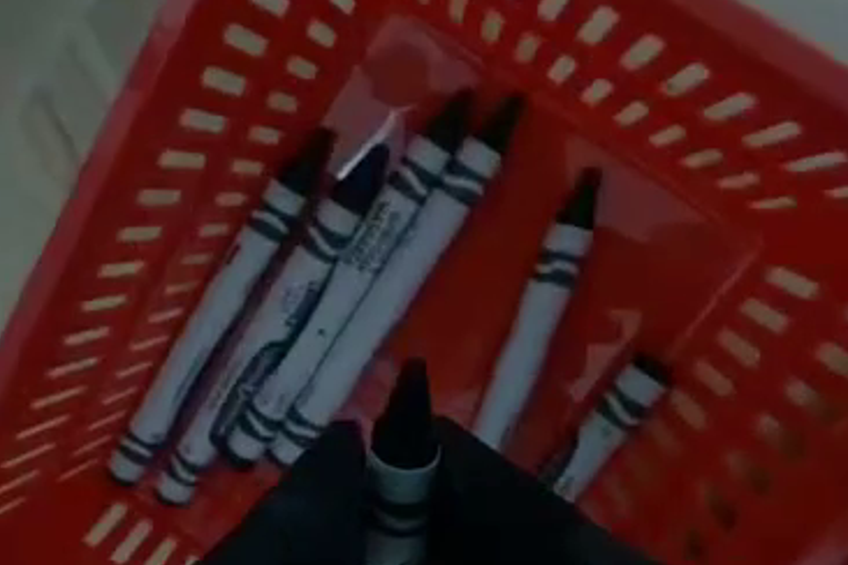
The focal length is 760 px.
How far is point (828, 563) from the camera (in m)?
0.097
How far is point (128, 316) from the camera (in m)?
0.136
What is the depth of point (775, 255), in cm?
13.3
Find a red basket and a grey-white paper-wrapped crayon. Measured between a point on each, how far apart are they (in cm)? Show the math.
Red basket: at (821, 260), depth ≈ 12.0 cm
Grey-white paper-wrapped crayon: at (478, 160), depth ≈ 14.1 cm
Gap across the image ≈ 5.5 cm
Depth gap = 14.1 − 12.0 = 2.1 cm
Total distance = √(gap across the image² + depth gap²) = √(5.5² + 2.1²) = 5.9 cm
